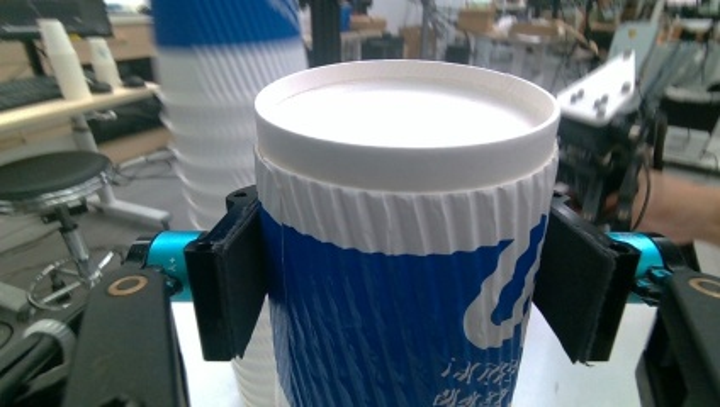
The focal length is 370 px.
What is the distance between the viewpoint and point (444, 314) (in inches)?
2.84

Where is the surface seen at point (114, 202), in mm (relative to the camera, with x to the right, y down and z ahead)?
(-1185, -4, 1765)

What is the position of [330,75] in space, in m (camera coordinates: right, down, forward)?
(-0.009, -0.039, 0.111)

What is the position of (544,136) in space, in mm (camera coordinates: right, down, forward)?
(34, -12, 67)

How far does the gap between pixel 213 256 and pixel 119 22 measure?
107.67 inches

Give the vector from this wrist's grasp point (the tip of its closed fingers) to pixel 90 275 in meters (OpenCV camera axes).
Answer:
(-0.903, 0.232, 1.098)

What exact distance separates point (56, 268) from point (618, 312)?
174.8cm

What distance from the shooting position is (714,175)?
222.2cm

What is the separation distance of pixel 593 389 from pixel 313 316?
1.191 ft

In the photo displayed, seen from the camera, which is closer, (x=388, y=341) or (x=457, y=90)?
(x=388, y=341)

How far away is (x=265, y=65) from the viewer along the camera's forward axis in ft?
0.589

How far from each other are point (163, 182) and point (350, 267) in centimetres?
235.1

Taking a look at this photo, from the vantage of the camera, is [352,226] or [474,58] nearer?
[352,226]

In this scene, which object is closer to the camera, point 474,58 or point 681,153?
point 681,153

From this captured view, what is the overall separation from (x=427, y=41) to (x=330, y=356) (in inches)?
195.68

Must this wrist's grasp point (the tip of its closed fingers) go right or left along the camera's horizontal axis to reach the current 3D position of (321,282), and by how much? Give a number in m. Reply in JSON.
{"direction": "left", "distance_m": 0.017}

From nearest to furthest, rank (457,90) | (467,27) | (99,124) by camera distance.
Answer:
(457,90) < (99,124) < (467,27)

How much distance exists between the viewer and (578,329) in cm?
8.2

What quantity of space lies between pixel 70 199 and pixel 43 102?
47.7 centimetres

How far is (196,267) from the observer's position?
0.076m

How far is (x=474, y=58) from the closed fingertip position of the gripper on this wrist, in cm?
519.6

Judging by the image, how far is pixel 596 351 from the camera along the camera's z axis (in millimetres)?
81

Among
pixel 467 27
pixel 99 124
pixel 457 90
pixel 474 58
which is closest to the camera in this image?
pixel 457 90

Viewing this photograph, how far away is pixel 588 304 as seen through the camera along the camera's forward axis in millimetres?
78

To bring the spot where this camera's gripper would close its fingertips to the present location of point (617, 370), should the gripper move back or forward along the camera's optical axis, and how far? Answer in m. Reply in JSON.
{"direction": "forward", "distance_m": 0.233}

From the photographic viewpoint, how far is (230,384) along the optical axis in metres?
0.335

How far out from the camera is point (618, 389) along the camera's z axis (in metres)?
0.330
